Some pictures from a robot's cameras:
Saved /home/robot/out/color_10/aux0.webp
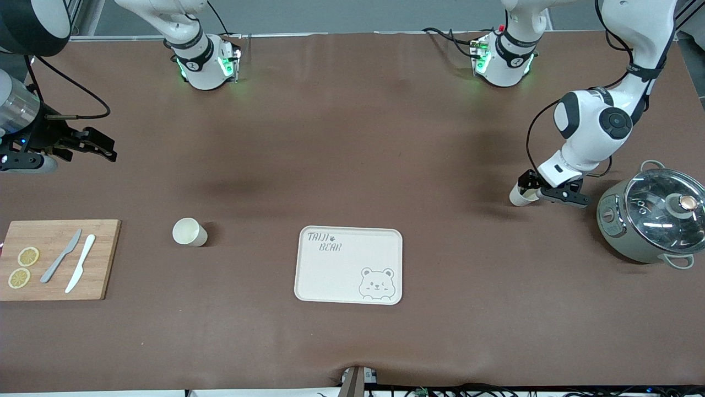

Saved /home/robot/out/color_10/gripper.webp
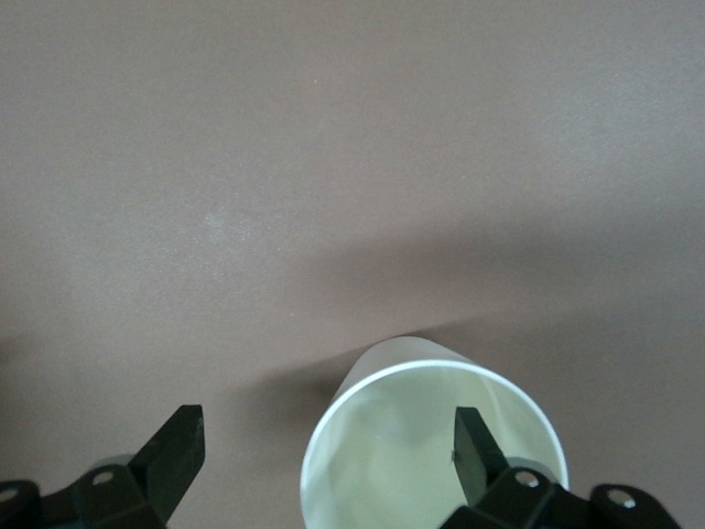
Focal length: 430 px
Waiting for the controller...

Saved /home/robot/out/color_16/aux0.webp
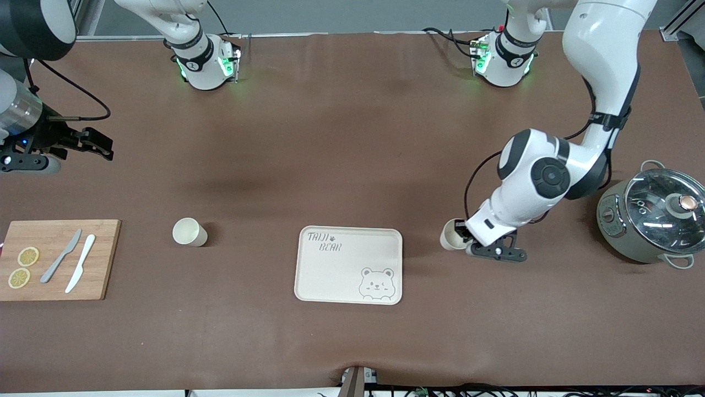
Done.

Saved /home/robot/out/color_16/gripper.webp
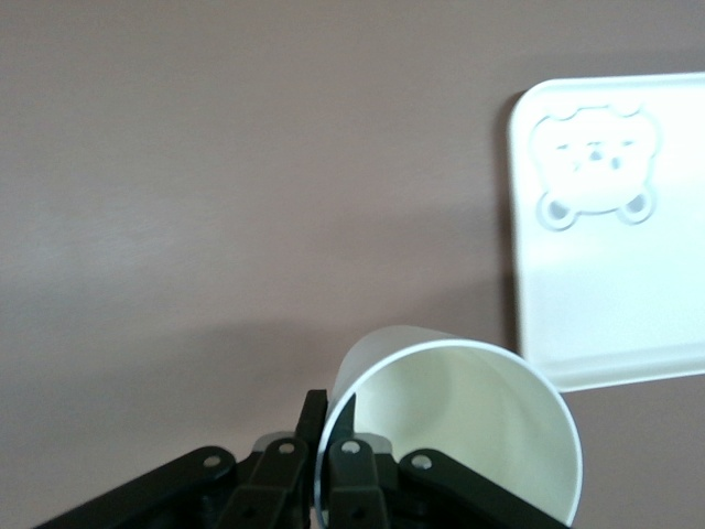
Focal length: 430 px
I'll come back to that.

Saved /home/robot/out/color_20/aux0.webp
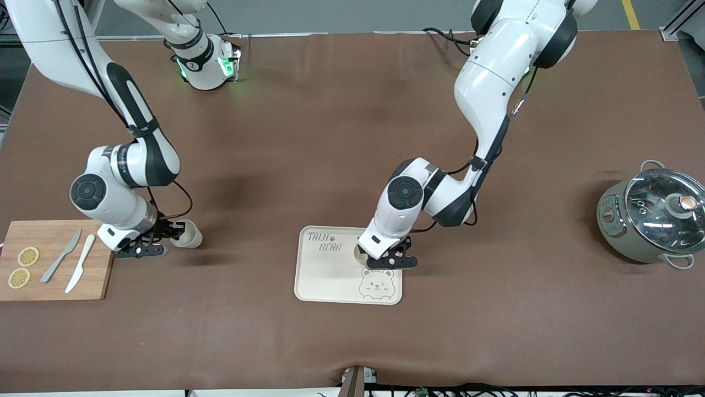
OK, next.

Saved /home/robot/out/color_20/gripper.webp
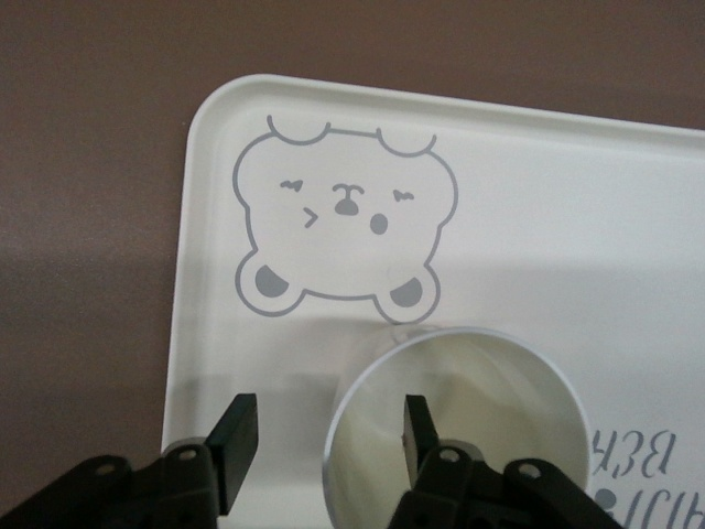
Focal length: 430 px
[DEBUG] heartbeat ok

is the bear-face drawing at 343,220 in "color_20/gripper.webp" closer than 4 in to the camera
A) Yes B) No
B) No
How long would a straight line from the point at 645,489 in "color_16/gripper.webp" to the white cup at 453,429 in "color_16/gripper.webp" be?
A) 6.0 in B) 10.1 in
B) 10.1 in
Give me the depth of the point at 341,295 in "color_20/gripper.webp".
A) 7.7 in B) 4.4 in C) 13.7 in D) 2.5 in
A) 7.7 in
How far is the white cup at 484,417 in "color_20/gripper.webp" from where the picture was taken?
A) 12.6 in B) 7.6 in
B) 7.6 in
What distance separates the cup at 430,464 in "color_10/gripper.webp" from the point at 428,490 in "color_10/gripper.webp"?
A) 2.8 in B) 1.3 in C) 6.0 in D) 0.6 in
D) 0.6 in
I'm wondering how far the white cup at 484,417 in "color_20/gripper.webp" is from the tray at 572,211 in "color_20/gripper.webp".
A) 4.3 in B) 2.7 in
A) 4.3 in
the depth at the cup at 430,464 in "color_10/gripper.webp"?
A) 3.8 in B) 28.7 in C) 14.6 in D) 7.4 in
D) 7.4 in
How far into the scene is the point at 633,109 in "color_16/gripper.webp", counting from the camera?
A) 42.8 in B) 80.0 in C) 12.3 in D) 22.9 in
C) 12.3 in
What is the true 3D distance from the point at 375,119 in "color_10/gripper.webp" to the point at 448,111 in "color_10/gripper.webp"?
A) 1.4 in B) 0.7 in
A) 1.4 in
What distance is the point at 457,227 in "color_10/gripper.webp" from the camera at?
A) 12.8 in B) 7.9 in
B) 7.9 in
